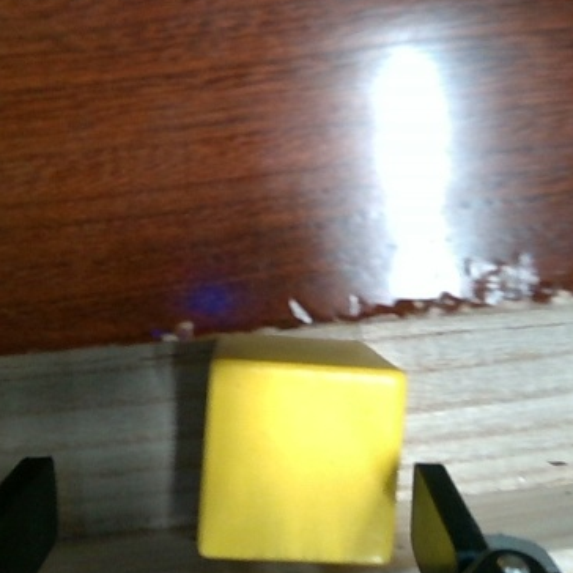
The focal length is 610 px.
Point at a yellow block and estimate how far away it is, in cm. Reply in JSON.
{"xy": [304, 414], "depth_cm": 15.1}
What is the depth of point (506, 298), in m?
0.114
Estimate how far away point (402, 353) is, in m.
0.208
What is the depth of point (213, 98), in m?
0.111
